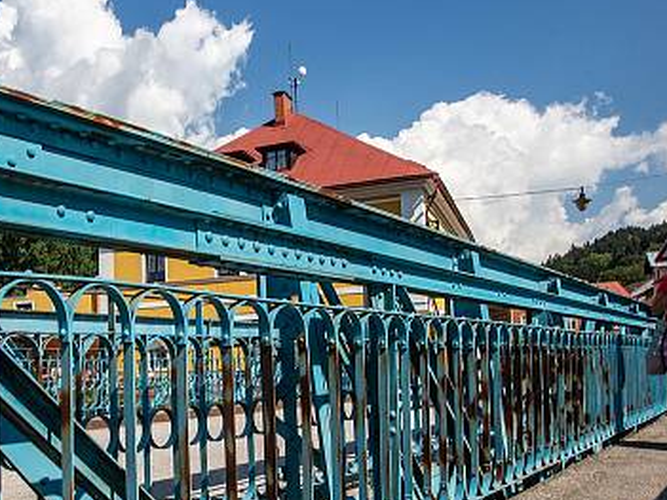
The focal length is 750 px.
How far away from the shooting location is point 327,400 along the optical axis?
12.4ft

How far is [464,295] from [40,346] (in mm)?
3785

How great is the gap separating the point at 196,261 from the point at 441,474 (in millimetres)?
2237

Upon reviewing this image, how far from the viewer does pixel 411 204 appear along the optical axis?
31362mm

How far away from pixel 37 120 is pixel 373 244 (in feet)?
8.48

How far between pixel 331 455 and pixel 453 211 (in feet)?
131

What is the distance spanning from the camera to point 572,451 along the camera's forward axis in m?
7.28

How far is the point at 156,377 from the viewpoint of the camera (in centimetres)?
812

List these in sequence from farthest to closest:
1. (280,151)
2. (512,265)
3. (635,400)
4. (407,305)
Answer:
(280,151), (635,400), (512,265), (407,305)

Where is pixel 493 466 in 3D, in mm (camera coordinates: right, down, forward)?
(1085, 1526, 5433)

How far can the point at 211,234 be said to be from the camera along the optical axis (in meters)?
3.13

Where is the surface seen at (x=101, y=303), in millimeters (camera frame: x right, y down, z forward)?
(-3320, 745, 10359)

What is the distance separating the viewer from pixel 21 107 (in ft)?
7.31

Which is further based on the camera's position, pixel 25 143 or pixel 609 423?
pixel 609 423

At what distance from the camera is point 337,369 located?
3.45 metres

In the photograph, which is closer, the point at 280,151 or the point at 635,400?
the point at 635,400

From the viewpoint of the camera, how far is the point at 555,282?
9.13 meters

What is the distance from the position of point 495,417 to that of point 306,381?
8.74 feet

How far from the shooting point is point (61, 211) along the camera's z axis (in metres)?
2.37

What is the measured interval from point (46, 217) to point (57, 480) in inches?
33.2

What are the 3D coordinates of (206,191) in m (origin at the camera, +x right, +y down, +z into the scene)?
(-0.54, -0.24, 3.13)

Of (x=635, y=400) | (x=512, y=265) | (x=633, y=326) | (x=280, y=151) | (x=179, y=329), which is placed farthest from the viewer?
(x=280, y=151)

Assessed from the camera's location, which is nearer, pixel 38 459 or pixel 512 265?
pixel 38 459
